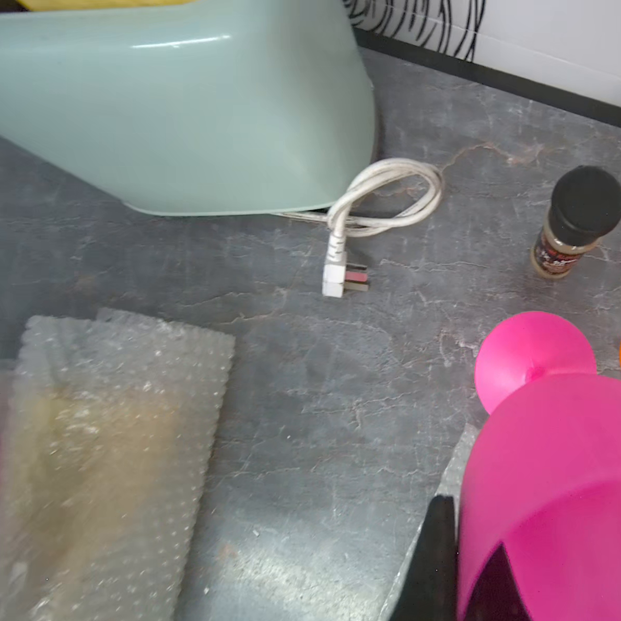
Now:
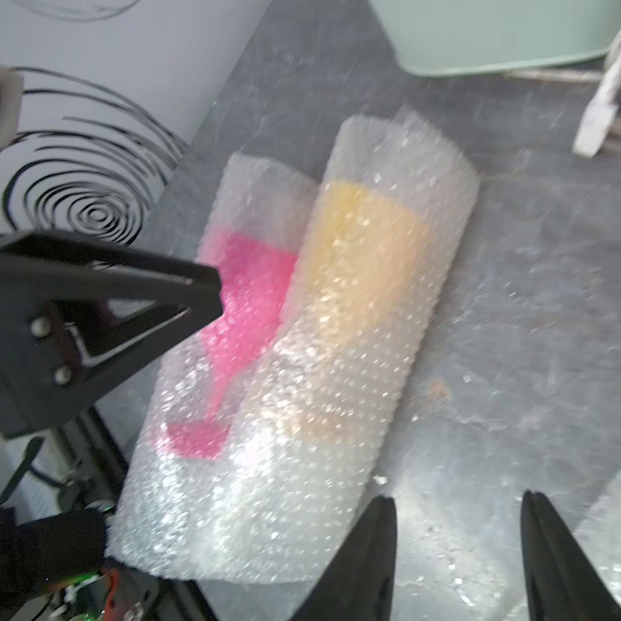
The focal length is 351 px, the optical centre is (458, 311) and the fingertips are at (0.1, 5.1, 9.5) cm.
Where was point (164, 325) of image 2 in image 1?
out of view
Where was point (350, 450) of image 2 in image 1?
out of view
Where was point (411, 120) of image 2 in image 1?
[120, 316]
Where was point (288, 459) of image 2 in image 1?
out of view
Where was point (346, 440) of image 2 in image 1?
out of view
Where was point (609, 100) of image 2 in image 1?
[339, 258]
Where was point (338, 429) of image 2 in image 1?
out of view
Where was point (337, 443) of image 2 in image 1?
out of view
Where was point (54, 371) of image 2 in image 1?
out of view
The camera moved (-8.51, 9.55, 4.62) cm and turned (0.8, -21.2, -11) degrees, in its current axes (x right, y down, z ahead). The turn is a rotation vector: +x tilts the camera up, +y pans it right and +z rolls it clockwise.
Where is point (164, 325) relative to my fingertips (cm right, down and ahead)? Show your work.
Match in image 1: out of view, so can't triangulate
Depth by eye ~ 17.0 cm
Right of the camera = (x - centre x) * depth / focal length = (164 - 458) * 17.0 / 351 = -14.2 cm
Down from the camera = (y - centre y) * depth / focal length = (325 - 311) * 17.0 / 351 = 0.7 cm
From the fingertips = (right, down, depth) - fingertips = (-14.2, 0.7, 17.0) - (0.1, 5.1, 9.5) = (-14.3, -4.4, 7.5) cm
Between the fingers? no
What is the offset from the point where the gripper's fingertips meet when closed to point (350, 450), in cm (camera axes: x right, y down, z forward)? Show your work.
Match in image 1: out of view, so can't triangulate
Depth by eye ~ 25.4 cm
Right of the camera ~ -7.8 cm
Down from the camera ~ 9.4 cm
From the fingertips = (right, down, depth) - fingertips = (-7.8, 9.4, 25.4) - (0.1, 5.1, 9.5) = (-7.9, 4.3, 15.9) cm
Between the fingers? no
